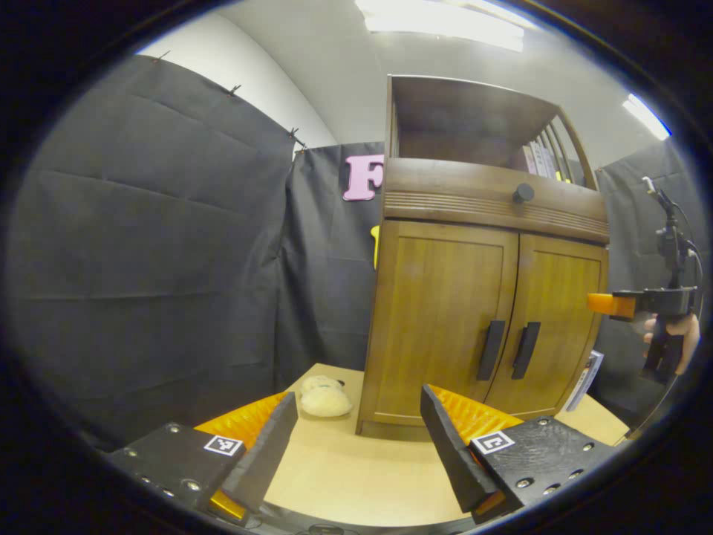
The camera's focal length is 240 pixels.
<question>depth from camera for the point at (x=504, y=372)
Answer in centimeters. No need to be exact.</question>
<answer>32 centimetres</answer>
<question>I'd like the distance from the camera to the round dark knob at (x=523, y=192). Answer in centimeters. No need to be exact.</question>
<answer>31 centimetres</answer>
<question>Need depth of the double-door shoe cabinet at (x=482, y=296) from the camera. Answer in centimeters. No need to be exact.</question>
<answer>34 centimetres</answer>
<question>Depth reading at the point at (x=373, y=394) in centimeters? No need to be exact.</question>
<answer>38 centimetres</answer>
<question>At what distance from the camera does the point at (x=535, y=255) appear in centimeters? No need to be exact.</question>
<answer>31 centimetres</answer>
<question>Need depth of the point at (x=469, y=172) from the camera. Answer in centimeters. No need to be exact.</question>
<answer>36 centimetres</answer>
